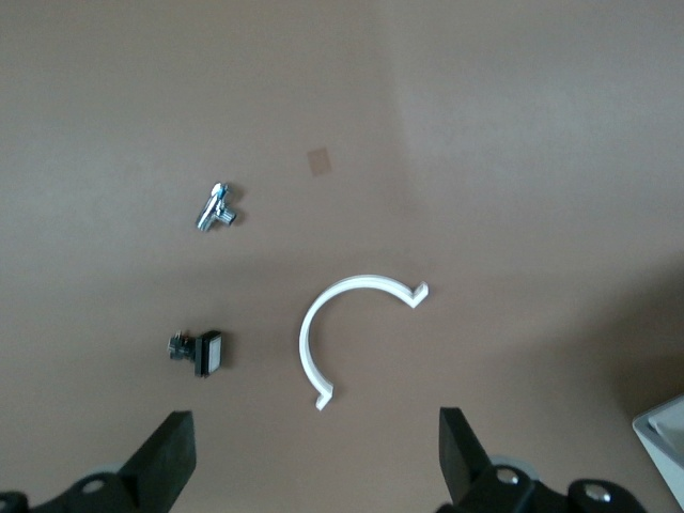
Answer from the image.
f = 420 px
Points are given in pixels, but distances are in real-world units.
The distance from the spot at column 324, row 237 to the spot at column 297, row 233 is 32 mm.
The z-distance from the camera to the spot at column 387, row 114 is 466 mm.
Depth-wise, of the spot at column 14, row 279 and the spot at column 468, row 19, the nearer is the spot at column 468, row 19.
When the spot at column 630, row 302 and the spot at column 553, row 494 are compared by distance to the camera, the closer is the spot at column 553, row 494.
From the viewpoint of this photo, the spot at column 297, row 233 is 493 mm away.
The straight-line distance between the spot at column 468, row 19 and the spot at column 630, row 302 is 373 mm.
